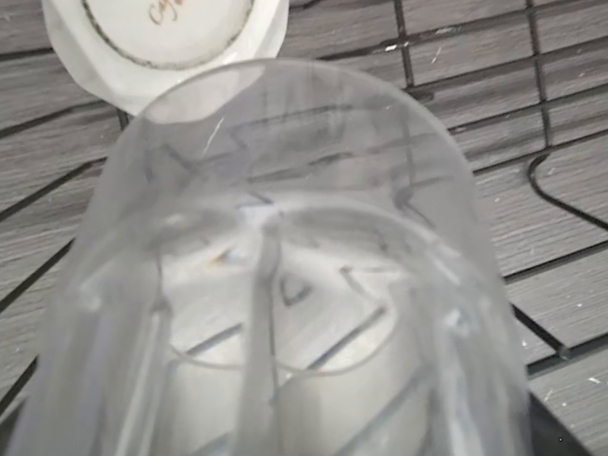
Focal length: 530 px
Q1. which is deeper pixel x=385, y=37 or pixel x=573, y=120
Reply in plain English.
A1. Seen from the camera, of pixel x=385, y=37 and pixel x=573, y=120 the further one is pixel x=573, y=120.

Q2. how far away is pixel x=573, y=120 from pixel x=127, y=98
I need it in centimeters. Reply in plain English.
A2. Going straight from pixel x=127, y=98 to pixel x=573, y=120 covers 28.7 centimeters.

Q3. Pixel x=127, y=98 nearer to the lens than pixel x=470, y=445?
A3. Nope

